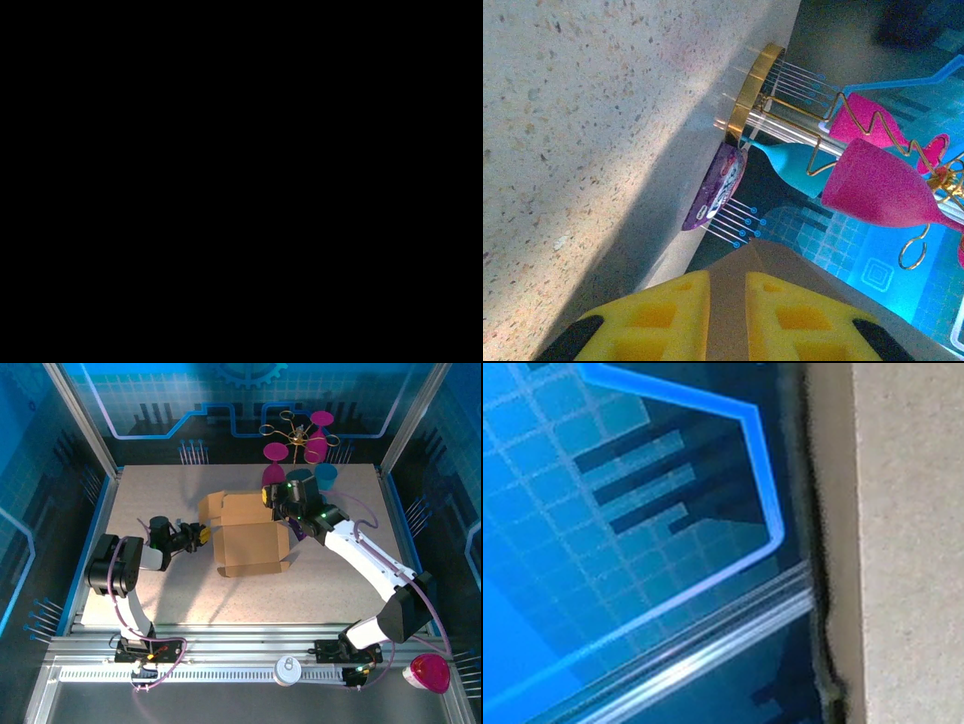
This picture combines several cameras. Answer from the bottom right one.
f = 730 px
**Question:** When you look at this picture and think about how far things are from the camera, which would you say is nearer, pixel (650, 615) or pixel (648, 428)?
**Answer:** pixel (648, 428)

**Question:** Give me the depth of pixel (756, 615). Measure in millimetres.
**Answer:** 833 millimetres

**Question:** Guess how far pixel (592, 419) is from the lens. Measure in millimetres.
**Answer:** 567 millimetres

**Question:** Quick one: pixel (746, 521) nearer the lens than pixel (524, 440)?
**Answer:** no

